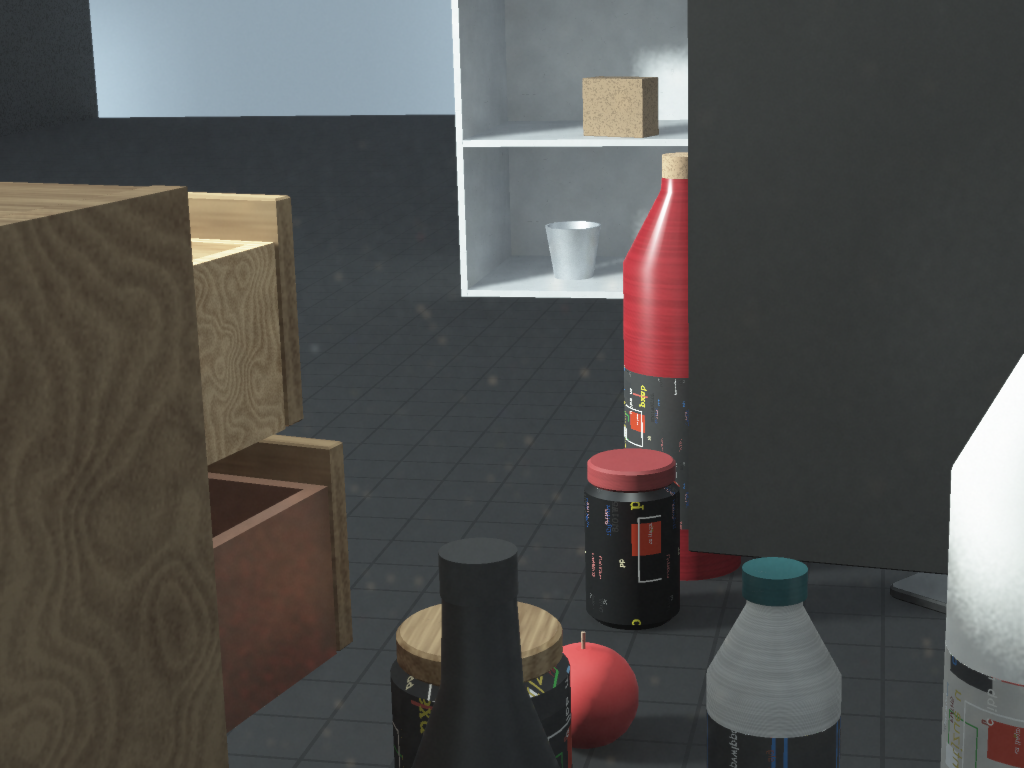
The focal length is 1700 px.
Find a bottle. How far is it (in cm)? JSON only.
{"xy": [773, 679], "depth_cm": 76.6}
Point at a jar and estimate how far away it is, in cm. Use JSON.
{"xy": [632, 538], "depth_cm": 114.7}
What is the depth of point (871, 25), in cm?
82.1
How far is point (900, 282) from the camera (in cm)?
84.5
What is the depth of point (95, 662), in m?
0.59
